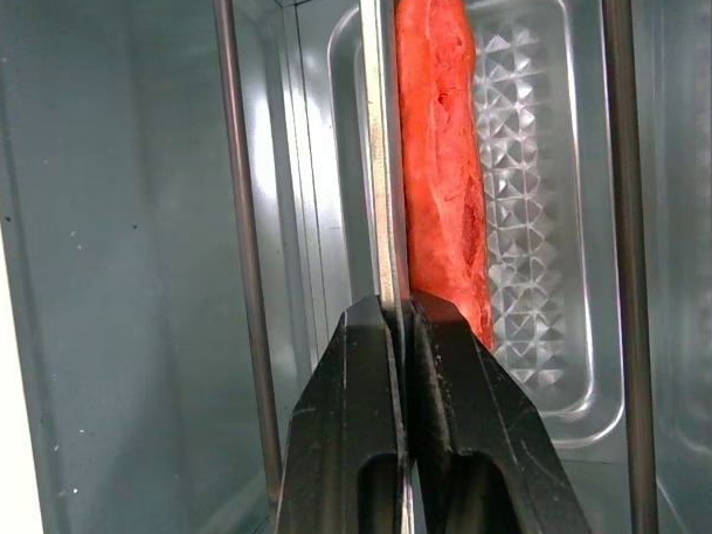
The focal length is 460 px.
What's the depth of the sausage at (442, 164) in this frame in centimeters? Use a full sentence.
The depth of the sausage at (442, 164) is 9.1 centimeters.
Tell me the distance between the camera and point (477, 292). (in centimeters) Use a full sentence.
From where the picture was taken, point (477, 292) is about 9.4 centimeters away.
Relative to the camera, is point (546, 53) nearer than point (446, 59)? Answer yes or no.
no
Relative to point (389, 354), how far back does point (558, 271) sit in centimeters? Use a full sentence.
The depth offset of point (558, 271) relative to point (389, 354) is 15.8 centimeters.
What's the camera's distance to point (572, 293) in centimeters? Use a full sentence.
In camera coordinates, point (572, 293) has a depth of 22.6 centimeters.
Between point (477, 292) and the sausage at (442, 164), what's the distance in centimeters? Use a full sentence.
The distance of point (477, 292) from the sausage at (442, 164) is about 2.7 centimeters.
